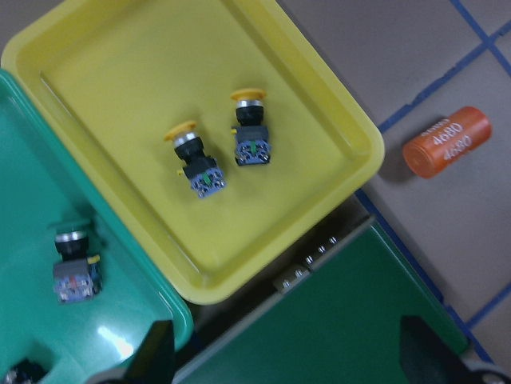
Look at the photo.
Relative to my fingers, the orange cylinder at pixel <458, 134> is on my right.
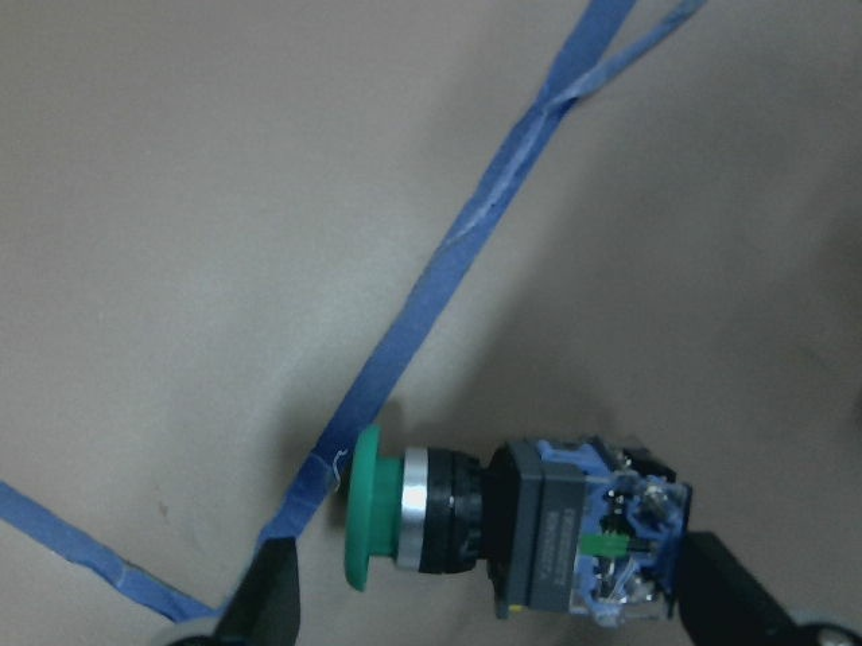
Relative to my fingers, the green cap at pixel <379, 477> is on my left.
